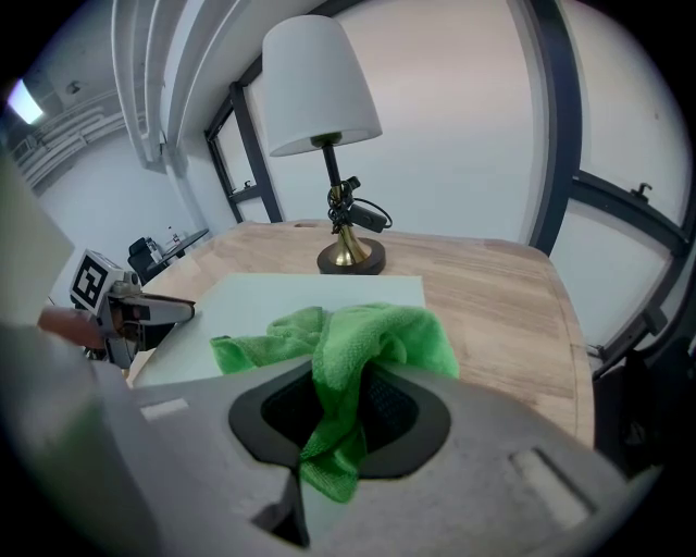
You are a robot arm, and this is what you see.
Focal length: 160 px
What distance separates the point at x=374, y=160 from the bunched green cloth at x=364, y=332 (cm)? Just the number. 78.8
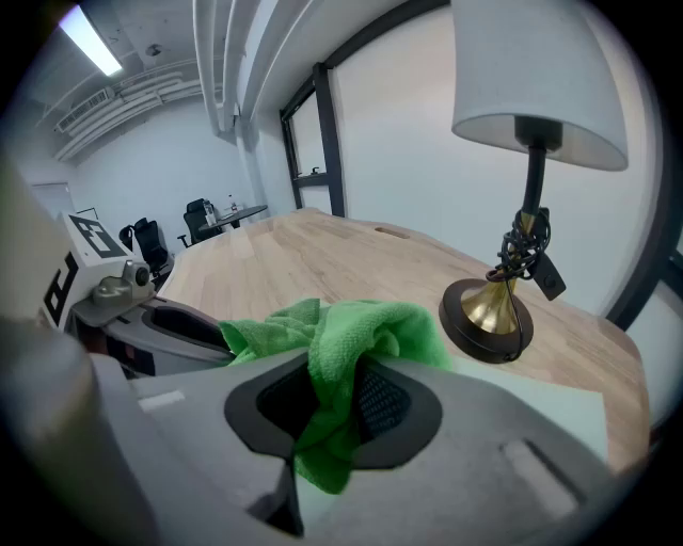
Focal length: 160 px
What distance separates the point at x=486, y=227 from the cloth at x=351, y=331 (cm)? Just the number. 73.0
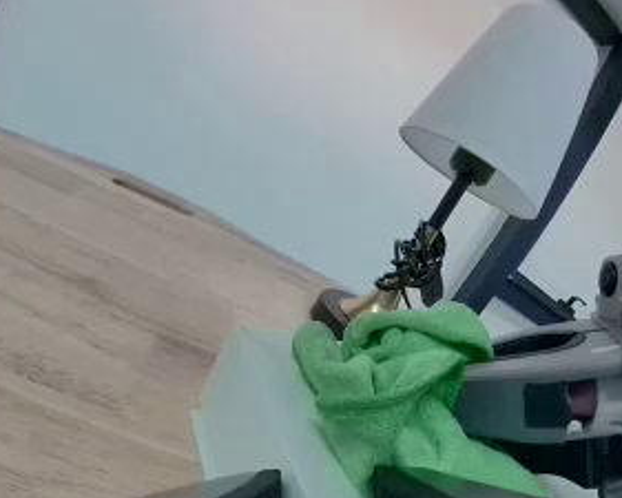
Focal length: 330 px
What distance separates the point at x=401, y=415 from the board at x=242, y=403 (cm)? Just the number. 6.8
